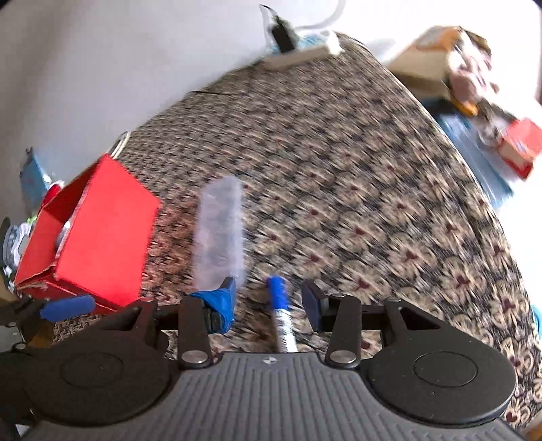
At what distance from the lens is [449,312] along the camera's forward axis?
6.13 inches

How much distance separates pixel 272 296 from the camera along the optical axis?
0.710 ft

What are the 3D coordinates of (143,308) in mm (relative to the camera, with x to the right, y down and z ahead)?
(-44, 31, 77)

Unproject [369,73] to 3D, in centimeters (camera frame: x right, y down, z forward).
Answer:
(16.9, -25.4, 35.7)

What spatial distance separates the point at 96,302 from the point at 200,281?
16.1cm

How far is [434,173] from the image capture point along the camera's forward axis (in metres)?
0.223

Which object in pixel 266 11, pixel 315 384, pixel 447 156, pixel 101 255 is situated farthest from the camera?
pixel 266 11

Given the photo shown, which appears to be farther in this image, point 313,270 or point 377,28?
point 377,28

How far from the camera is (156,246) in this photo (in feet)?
1.098

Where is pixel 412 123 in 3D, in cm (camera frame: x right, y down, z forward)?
(17.9, -12.4, 26.7)

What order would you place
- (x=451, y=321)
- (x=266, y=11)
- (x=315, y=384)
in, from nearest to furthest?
(x=315, y=384) < (x=451, y=321) < (x=266, y=11)

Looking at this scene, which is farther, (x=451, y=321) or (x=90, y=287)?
(x=90, y=287)

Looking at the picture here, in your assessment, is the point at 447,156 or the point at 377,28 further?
the point at 377,28

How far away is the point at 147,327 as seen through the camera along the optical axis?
0.065 m

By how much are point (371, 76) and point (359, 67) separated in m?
0.046

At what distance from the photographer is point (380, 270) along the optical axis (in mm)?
201

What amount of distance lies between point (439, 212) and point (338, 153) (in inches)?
5.50

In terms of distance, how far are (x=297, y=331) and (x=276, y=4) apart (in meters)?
0.664

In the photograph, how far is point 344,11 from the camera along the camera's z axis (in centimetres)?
45.2

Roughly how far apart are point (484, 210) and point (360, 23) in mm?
581

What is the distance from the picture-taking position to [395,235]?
8.30 inches

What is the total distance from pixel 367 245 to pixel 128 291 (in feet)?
0.967

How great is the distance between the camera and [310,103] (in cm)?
36.5
